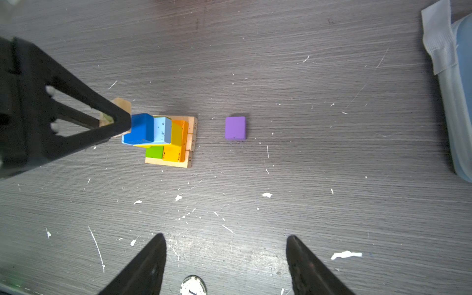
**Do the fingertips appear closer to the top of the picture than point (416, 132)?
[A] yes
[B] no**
[B]

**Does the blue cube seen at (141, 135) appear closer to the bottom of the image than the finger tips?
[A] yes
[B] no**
[B]

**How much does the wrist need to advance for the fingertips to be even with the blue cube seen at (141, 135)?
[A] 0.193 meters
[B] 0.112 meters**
[B]

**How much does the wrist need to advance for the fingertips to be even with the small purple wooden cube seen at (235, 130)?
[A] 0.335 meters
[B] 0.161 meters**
[B]

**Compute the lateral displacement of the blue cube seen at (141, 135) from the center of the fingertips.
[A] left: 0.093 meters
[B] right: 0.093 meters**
[A]

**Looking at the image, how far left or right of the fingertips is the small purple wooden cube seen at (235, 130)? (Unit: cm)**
right: 1.5 centimeters

